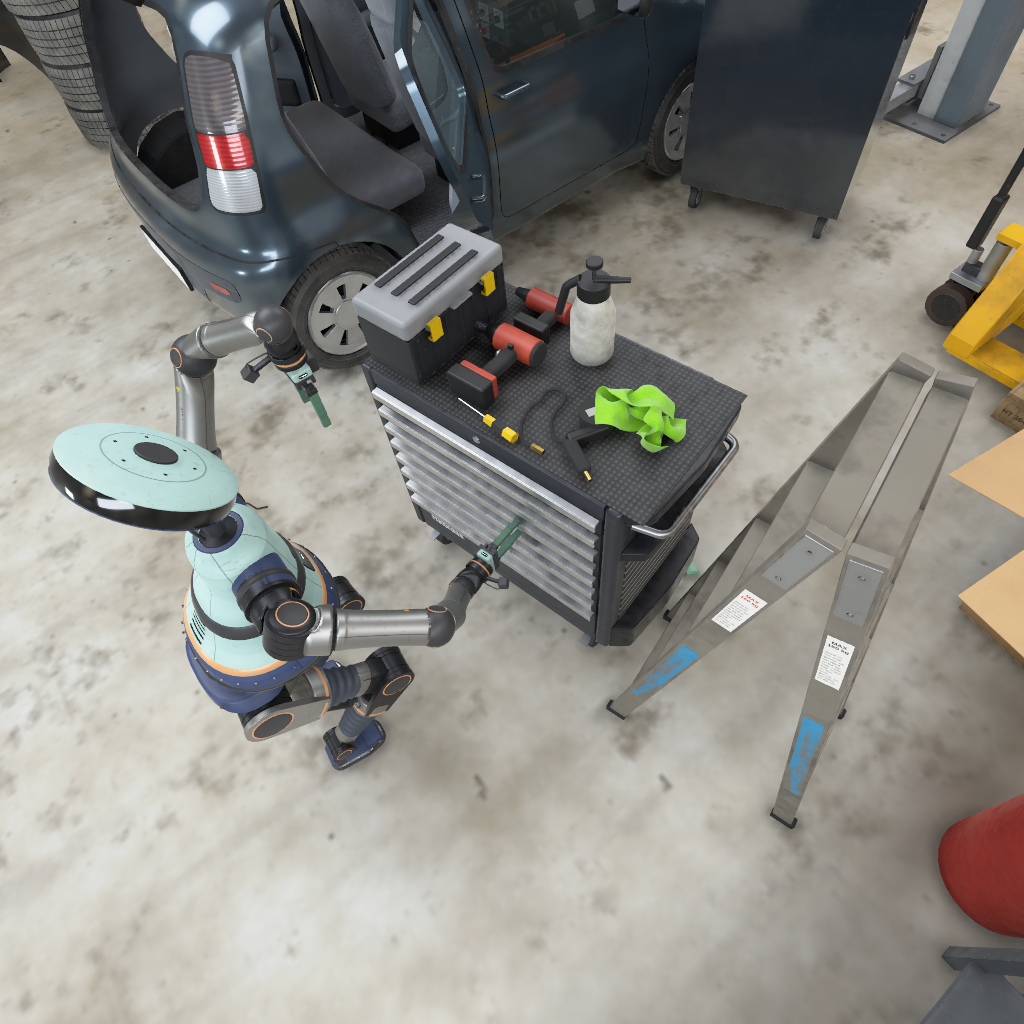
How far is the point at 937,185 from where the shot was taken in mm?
3479

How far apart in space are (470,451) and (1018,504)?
158.6 cm

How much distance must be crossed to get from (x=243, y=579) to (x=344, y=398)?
183.4 cm

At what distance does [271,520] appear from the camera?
104.11 inches

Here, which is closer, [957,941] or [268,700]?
[268,700]

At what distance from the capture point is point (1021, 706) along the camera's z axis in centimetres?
203.4

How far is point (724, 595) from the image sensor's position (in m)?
1.465

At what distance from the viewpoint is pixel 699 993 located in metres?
1.714

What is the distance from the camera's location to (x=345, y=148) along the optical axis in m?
3.116

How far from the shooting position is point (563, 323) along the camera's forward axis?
174.1 cm

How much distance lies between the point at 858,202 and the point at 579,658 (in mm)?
2937

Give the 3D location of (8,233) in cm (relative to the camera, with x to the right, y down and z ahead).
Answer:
(-304.2, -168.3, 394.7)

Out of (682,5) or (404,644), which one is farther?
(682,5)

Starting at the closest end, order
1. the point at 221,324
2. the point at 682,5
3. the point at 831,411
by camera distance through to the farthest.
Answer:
1. the point at 221,324
2. the point at 831,411
3. the point at 682,5

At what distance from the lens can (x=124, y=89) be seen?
3.096m

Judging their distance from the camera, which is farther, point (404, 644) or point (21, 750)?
point (21, 750)

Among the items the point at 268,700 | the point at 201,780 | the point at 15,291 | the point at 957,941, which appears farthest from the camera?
the point at 15,291

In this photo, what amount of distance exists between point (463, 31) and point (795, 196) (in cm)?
171.8

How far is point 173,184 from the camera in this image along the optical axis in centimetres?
326.9

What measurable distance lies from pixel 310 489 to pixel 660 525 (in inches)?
64.45

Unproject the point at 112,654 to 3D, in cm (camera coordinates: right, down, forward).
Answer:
(-145.4, 51.9, 237.8)

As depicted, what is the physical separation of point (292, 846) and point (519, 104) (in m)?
2.932

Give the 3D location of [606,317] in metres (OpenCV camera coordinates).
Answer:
(0.225, -0.463, 1.554)
